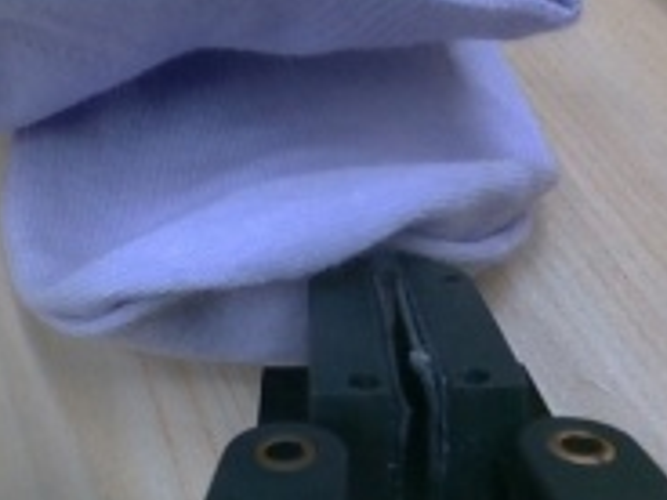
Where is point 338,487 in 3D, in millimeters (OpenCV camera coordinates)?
(0, 19, 62)

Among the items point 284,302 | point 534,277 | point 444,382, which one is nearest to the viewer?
point 444,382

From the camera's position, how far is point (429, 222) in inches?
3.81

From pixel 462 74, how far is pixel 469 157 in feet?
0.050

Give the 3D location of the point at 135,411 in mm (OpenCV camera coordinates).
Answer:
(-29, 23, 112)

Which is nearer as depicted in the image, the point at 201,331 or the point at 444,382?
the point at 444,382

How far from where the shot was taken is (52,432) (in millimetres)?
111

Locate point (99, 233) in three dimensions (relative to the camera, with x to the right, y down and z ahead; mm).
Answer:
(-29, -2, 98)

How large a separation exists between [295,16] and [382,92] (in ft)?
0.078

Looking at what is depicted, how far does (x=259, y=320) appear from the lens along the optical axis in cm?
9.8

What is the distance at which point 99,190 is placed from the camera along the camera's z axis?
0.101m

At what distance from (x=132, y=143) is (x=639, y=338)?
77 millimetres

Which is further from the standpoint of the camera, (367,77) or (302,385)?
(367,77)

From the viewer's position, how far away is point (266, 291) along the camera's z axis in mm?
96

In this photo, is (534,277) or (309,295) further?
(534,277)

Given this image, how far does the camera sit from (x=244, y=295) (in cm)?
9.7

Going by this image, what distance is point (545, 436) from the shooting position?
0.068m

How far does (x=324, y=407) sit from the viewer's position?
0.072 metres

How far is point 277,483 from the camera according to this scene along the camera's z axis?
0.205ft

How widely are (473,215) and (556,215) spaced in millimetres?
32

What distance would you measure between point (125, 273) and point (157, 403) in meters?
0.029

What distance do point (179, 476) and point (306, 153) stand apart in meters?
0.048

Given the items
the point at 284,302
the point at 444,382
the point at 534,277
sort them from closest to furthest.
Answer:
the point at 444,382 → the point at 284,302 → the point at 534,277
